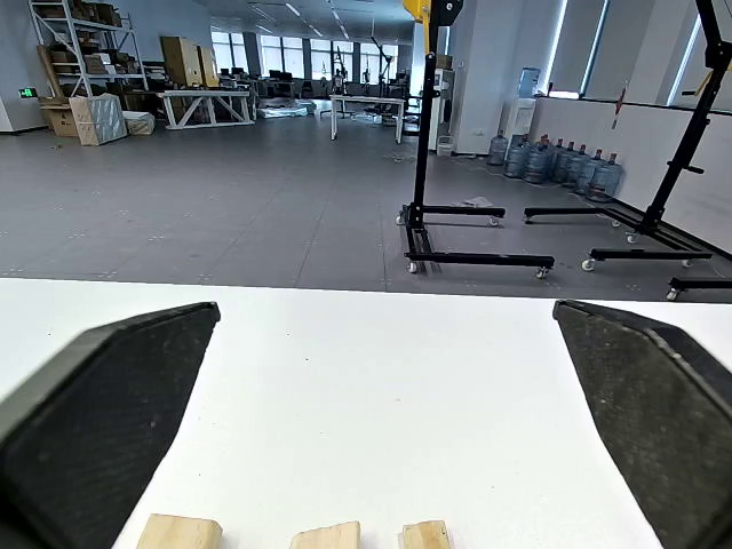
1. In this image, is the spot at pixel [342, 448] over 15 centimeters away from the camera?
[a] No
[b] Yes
b
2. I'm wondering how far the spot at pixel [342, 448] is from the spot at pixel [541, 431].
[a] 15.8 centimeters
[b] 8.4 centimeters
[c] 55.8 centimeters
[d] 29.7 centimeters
a
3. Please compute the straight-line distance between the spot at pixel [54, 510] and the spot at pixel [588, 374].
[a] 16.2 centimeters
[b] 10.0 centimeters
b
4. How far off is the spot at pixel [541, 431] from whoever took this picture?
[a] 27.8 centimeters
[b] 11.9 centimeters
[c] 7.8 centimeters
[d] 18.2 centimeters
a
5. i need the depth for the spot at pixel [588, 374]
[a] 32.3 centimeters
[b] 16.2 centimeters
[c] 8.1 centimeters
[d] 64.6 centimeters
c
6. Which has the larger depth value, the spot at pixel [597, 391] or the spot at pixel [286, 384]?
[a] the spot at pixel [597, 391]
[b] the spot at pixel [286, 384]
b
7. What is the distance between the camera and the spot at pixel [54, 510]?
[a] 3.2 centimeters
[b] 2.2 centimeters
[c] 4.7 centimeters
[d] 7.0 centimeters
c
